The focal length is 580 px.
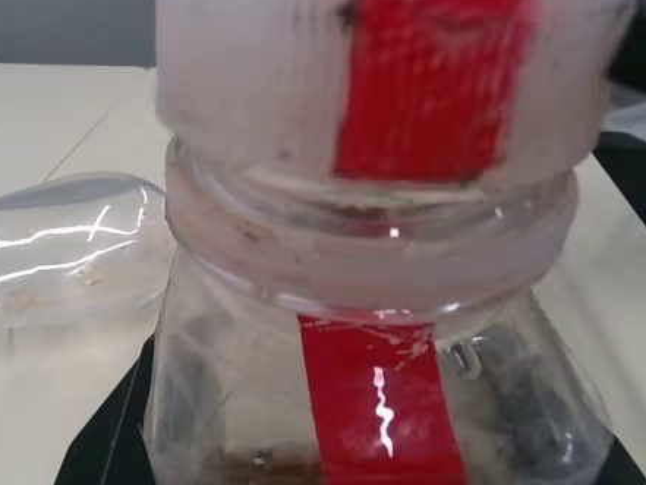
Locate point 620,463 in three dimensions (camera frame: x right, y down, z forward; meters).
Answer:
(0.034, 0.026, 0.068)

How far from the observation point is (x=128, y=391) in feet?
0.23

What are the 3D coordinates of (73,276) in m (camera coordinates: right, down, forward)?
(-0.119, 0.016, 0.269)

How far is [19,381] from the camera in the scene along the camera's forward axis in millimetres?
252

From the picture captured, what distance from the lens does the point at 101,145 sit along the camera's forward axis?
46.0 cm

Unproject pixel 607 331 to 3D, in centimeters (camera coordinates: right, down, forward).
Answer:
(14.2, 4.5, 30.0)

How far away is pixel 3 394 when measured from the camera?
245 millimetres

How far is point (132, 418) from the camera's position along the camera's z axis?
66 mm

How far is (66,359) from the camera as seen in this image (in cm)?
26.3

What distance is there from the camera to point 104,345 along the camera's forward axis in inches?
10.57

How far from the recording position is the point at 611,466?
6.7cm

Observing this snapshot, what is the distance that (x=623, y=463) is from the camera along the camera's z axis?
68 millimetres
